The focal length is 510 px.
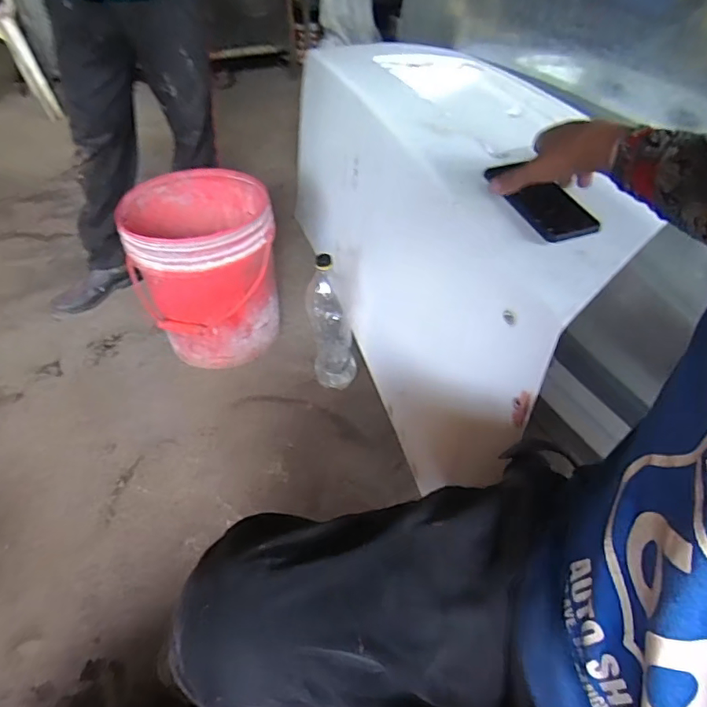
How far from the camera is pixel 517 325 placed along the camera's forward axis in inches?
23.76

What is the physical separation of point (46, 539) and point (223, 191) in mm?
806

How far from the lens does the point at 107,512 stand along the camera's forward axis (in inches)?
37.41

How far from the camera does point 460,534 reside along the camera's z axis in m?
0.422

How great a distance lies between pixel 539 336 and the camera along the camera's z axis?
1.901 ft

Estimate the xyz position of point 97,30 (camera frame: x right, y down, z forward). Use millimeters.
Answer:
(-572, -722, 1127)

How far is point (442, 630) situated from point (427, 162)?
24.21 inches

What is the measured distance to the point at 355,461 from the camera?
3.289 ft

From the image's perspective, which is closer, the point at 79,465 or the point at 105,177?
the point at 79,465

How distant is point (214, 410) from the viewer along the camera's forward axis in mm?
1131

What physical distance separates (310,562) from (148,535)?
667mm

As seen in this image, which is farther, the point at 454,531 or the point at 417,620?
the point at 454,531

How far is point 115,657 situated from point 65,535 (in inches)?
9.90

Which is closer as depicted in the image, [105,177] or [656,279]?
[656,279]

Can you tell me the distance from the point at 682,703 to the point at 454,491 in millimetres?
275

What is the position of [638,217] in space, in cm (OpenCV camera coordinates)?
(34.9, -16.6, 61.6)

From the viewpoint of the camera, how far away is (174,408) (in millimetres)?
1139

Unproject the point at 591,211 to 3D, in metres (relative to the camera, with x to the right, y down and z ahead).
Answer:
(0.296, -0.176, 0.626)

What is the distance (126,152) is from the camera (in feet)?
4.256

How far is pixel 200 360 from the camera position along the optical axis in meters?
1.206

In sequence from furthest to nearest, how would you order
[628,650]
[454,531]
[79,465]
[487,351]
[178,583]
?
[79,465] → [178,583] → [487,351] → [454,531] → [628,650]

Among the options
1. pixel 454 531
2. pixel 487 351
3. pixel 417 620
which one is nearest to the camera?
pixel 417 620

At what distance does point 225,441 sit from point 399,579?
73.7 cm
